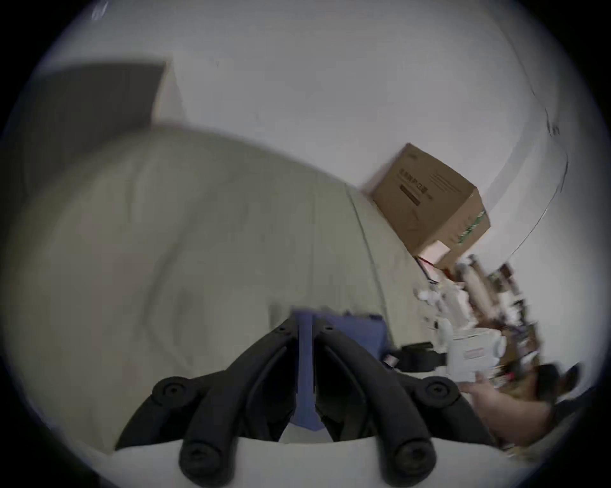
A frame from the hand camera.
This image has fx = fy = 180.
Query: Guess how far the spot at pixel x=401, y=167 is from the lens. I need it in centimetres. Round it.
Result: In camera coordinates, the spot at pixel x=401, y=167 has a depth of 102 cm.
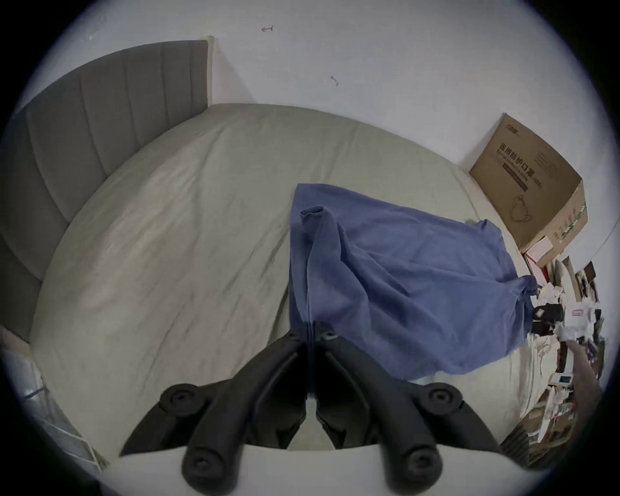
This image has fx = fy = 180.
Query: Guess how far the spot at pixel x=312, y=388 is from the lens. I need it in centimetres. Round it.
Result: In camera coordinates, the spot at pixel x=312, y=388 has a depth of 8 cm.
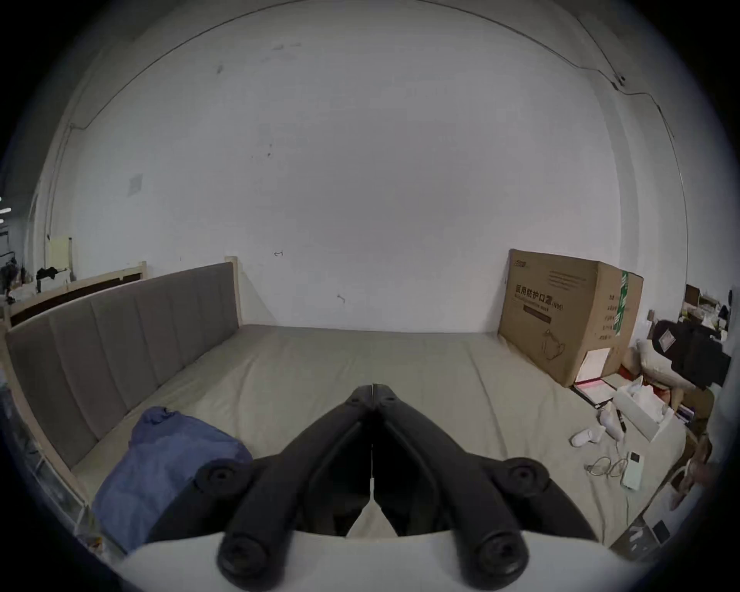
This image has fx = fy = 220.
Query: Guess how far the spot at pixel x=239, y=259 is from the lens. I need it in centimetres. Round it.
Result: In camera coordinates, the spot at pixel x=239, y=259 has a depth of 105 cm.
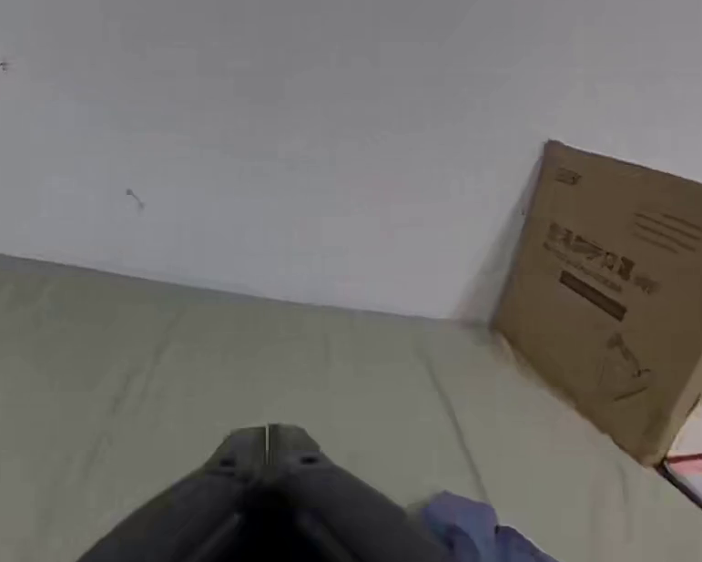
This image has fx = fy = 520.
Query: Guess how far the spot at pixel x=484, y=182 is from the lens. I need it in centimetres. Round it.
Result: In camera coordinates, the spot at pixel x=484, y=182 has a depth of 121 cm.
